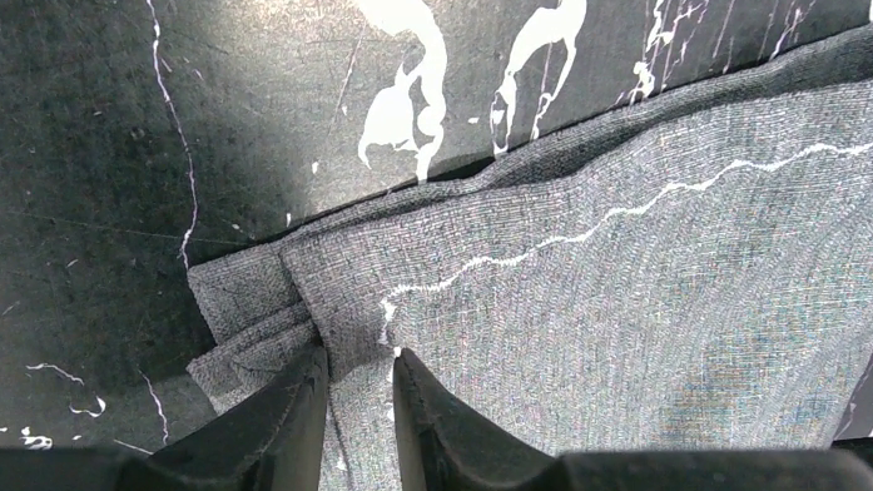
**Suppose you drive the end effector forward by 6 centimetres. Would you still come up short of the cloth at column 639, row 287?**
nope

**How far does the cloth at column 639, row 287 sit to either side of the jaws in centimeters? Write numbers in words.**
nine centimetres right

